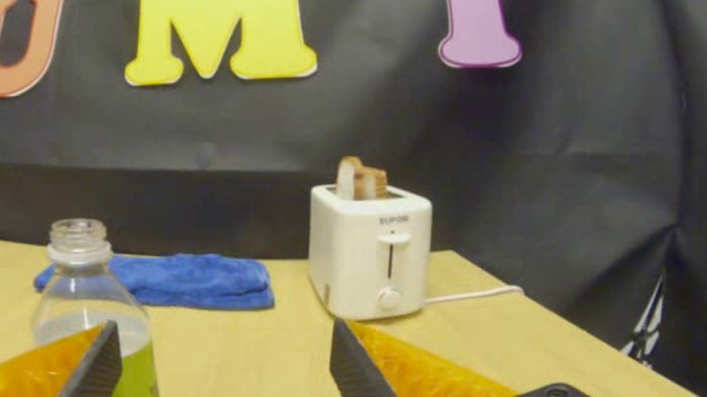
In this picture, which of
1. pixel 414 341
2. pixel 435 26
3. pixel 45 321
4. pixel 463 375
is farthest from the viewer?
pixel 435 26

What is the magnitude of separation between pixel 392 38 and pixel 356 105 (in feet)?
0.421

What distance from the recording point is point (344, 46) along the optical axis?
62.7 cm

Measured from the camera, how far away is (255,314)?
477 mm

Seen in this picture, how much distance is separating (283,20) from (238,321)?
0.512m

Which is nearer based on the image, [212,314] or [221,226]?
[212,314]

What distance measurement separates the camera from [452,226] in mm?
688

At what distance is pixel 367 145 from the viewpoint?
0.650 meters

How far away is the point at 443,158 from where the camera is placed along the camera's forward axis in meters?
0.653

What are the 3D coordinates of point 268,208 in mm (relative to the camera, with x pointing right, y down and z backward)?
(-133, 17, -677)

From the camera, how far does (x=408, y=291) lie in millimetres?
458

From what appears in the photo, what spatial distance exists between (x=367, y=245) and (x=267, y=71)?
14.70 inches

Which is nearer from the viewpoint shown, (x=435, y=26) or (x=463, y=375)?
(x=463, y=375)

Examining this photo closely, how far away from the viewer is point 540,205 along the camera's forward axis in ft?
2.163

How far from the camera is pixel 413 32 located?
60.5 cm

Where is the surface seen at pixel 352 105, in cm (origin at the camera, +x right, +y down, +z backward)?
(0.3, -15.6, -63.6)

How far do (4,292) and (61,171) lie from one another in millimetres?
324

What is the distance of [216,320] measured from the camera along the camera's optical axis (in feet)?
1.487

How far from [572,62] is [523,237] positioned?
0.321 m

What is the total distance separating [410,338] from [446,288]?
160 mm

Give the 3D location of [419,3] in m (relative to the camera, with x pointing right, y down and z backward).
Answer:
(0.120, -0.327, -0.598)

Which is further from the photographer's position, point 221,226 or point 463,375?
point 221,226

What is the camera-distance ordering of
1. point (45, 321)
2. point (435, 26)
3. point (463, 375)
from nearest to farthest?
point (463, 375) → point (45, 321) → point (435, 26)
